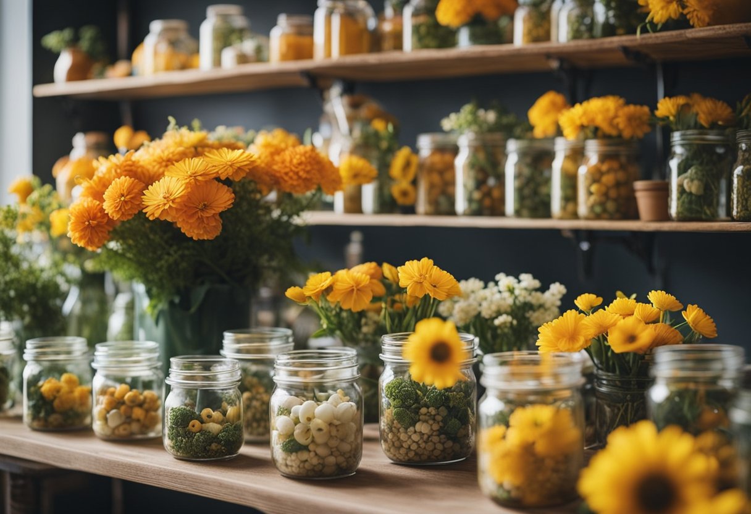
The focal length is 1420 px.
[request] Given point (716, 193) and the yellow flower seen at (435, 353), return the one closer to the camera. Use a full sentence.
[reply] For point (716, 193) versus the yellow flower seen at (435, 353), closer to the camera is the yellow flower seen at (435, 353).
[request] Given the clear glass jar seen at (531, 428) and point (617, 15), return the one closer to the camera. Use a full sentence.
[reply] For the clear glass jar seen at (531, 428) versus point (617, 15), closer to the camera is the clear glass jar seen at (531, 428).
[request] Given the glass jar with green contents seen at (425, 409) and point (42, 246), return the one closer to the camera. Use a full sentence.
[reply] For the glass jar with green contents seen at (425, 409) versus point (42, 246), closer to the camera is the glass jar with green contents seen at (425, 409).
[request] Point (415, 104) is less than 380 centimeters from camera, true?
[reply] yes
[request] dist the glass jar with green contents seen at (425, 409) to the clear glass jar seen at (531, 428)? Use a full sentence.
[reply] The segment joining the glass jar with green contents seen at (425, 409) and the clear glass jar seen at (531, 428) has a length of 0.177 meters.
